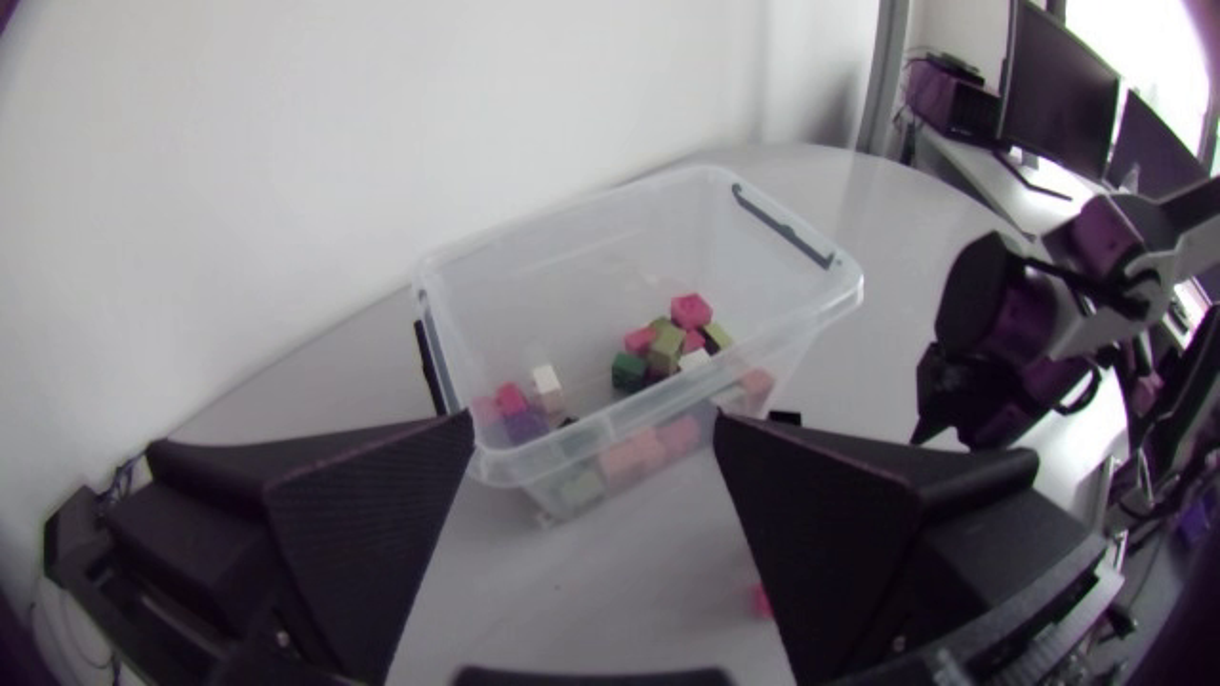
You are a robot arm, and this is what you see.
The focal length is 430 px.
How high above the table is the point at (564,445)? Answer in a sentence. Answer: Its height is 0.173 m.
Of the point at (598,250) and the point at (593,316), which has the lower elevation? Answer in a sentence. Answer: It's the point at (593,316).
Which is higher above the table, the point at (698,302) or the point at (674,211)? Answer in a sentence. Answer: The point at (674,211) is higher.
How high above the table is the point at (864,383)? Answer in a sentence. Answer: It's 0.000 m up.
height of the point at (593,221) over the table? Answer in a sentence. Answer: Its height is 0.161 m.
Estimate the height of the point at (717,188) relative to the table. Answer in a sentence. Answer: It's 0.163 m up.
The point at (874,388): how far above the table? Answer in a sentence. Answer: Its height is 0.000 m.
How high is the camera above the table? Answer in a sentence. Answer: It's 0.355 m up.
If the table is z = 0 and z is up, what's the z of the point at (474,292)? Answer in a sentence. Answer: It's 0.139 m up.
